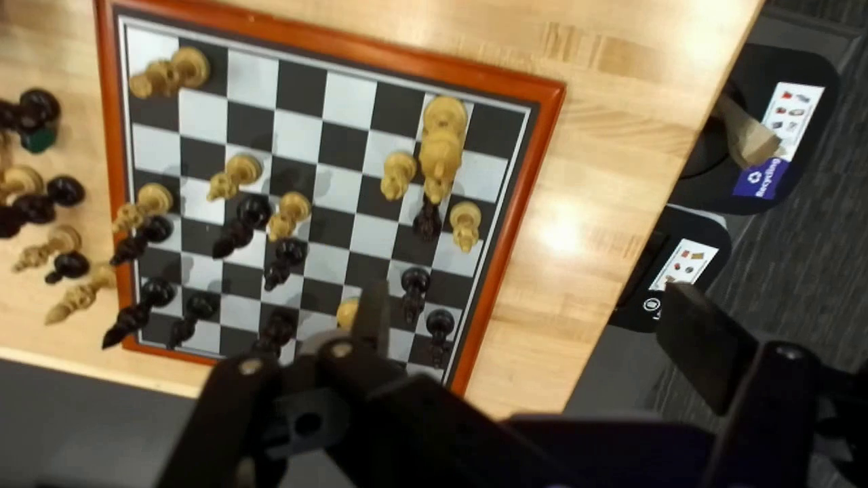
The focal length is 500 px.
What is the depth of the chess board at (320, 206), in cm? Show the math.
Real size ≈ 36.1 cm
Endpoints: (109, 164), (510, 244)
Size in the image = sqrt((510 - 109)^2 + (244 - 164)^2) = 409 px
Depth = focal length * real size / size in the image = 500 * 36.1 / 409 = 44.1 cm
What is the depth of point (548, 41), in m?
0.388
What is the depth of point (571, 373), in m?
0.539
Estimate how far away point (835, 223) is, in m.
1.516
